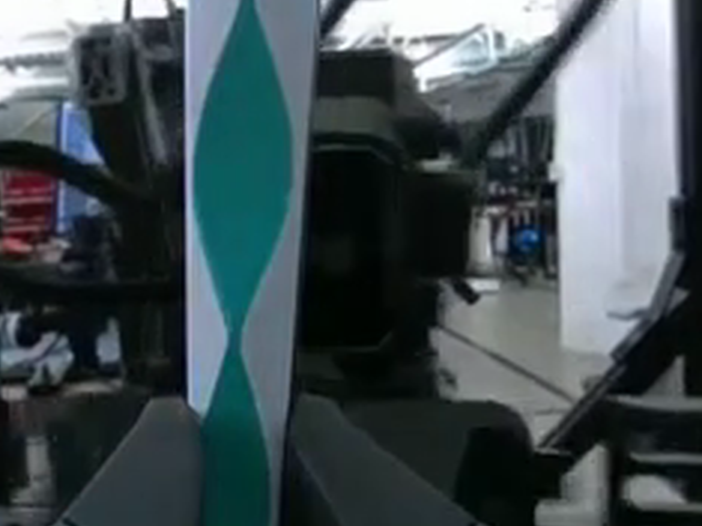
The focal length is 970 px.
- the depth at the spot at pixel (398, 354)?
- 20.9 cm.
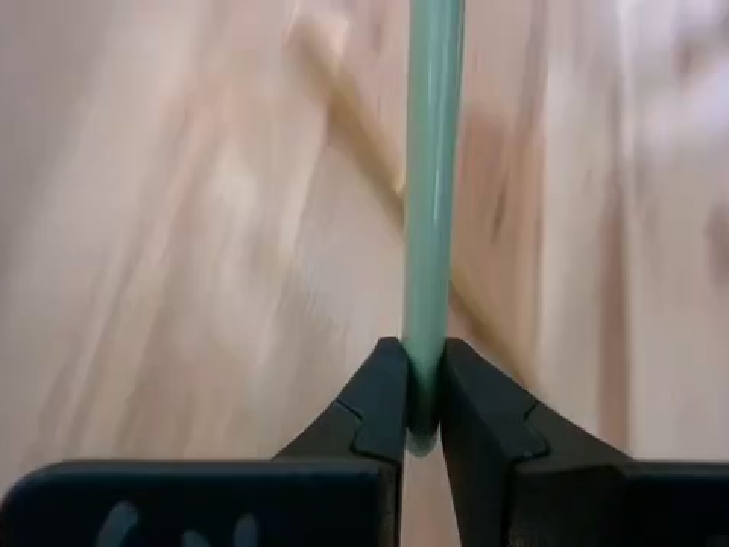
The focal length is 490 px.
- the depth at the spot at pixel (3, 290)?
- 10.9 cm.
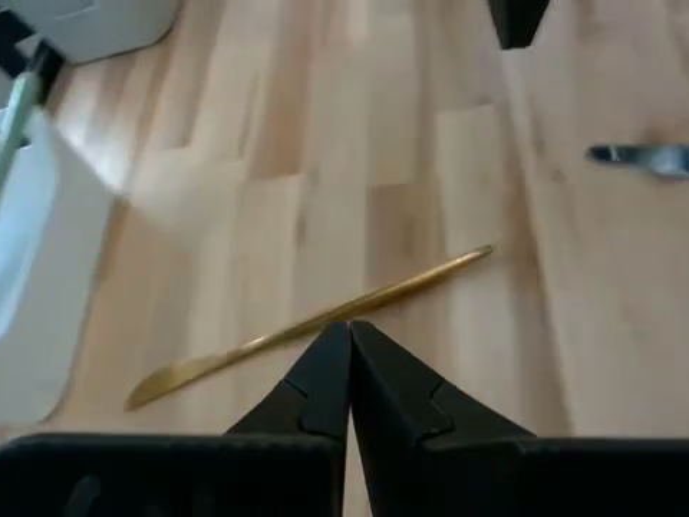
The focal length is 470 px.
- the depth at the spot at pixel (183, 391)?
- 25.0 cm.
